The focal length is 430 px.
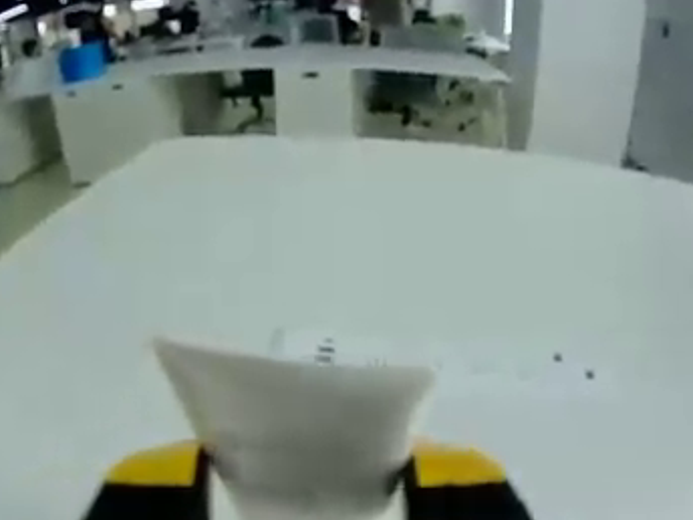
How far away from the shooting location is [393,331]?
13.90 inches

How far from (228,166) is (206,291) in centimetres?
35.5

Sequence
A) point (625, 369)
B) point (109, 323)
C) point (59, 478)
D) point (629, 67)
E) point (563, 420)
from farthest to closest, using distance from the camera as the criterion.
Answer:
point (629, 67), point (109, 323), point (625, 369), point (563, 420), point (59, 478)

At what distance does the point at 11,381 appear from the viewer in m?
0.273

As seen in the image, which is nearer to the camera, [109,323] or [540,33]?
[109,323]

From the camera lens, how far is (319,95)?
201.7cm

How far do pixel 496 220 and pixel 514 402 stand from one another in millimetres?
297

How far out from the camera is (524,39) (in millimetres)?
2120

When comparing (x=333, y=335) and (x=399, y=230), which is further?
(x=399, y=230)

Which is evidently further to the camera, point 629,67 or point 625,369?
point 629,67

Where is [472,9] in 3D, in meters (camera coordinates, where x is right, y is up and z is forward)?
(1.867, 3.541, 5.058)

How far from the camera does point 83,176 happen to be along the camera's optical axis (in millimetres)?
2448

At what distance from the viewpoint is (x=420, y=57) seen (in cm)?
237.9

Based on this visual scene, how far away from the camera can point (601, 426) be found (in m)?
0.260

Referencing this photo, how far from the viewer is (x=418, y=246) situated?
1.534 ft

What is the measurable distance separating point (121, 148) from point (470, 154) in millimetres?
2316

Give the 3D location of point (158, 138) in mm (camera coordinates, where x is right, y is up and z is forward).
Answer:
(-1123, 741, 2287)

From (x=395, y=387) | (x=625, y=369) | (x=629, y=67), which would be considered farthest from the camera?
(x=629, y=67)

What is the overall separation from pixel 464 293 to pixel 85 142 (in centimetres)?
274.2

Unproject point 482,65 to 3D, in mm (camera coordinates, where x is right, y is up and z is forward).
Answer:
(829, 1147, 2233)

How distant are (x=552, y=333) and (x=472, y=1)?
619.7 centimetres

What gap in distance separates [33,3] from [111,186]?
5637 millimetres

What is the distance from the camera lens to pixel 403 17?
3.273 metres
